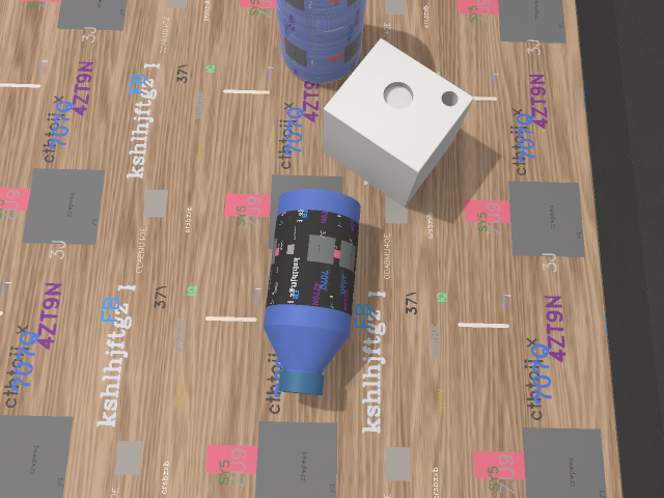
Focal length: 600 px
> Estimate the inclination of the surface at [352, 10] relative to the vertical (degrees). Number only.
0
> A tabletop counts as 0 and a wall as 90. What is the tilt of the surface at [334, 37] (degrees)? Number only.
90
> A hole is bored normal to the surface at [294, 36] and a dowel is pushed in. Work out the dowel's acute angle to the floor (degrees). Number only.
0
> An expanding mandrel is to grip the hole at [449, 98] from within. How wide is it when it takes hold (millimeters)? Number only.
12
